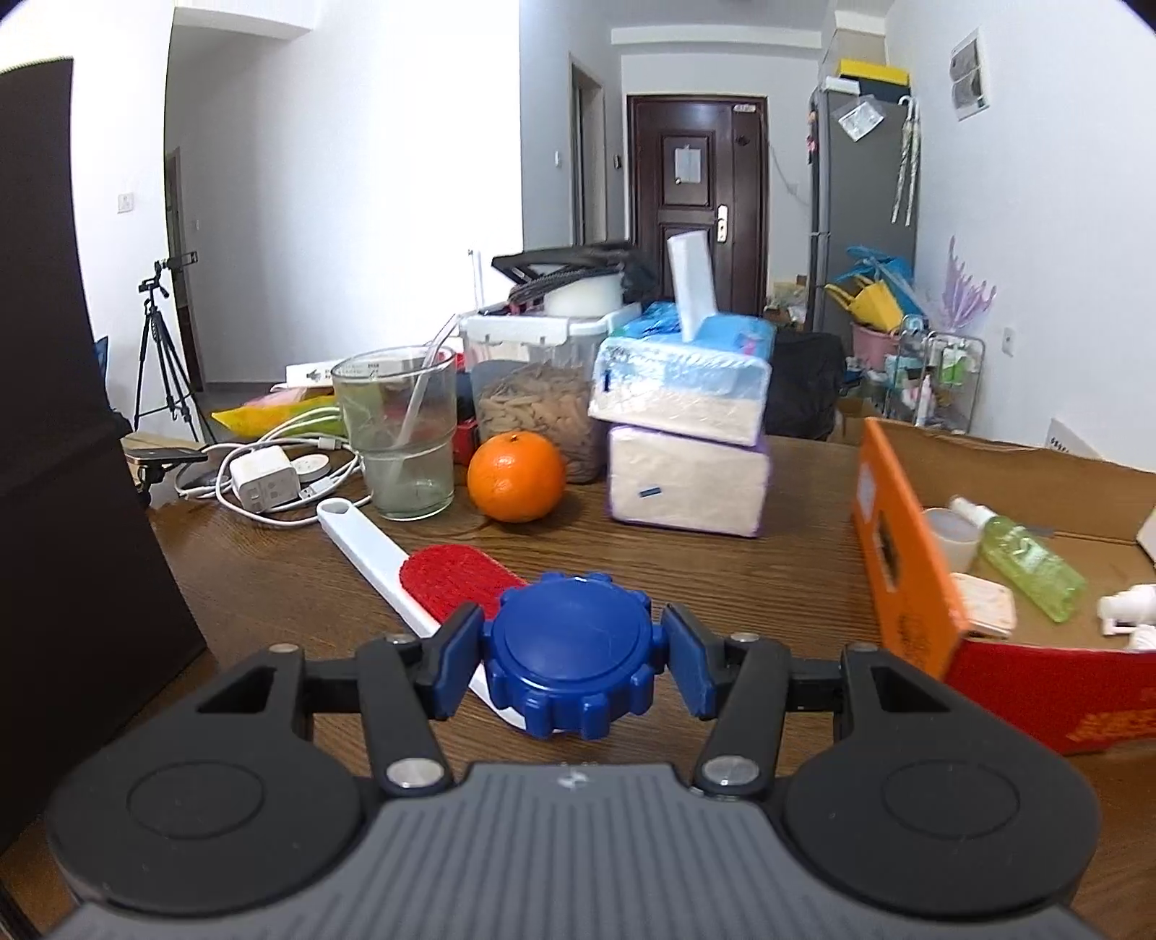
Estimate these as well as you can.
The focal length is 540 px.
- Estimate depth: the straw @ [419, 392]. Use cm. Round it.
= 33
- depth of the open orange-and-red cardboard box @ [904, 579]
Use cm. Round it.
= 22
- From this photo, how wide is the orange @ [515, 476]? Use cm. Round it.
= 6
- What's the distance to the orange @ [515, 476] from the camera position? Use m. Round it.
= 0.34
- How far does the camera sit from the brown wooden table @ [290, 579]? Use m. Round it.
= 0.30
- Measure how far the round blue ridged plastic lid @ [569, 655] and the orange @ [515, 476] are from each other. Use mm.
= 219
